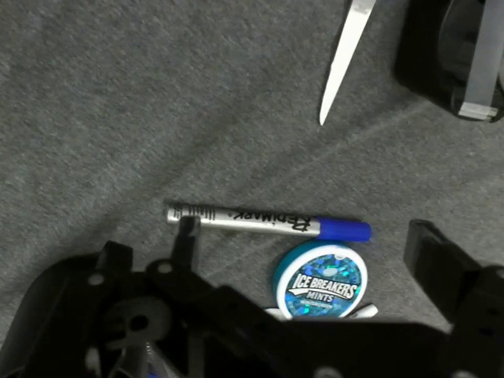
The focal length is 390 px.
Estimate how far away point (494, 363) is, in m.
0.073
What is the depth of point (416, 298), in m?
0.365
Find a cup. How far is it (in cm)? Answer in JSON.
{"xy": [38, 299], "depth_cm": 23.6}
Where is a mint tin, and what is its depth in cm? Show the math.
Position in the image: (324, 281)
Edges: (271, 280), (367, 278)
Size in pixels = √((367 − 271)² + (280 − 278)²) = 96 px
Real size ≈ 7.9 cm
Distance from the camera = focal length × real size / size in pixels = 390 × 7.9 / 96 = 32.1 cm
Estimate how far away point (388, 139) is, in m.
0.295
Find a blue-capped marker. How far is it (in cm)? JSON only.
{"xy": [251, 220], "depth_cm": 28.1}
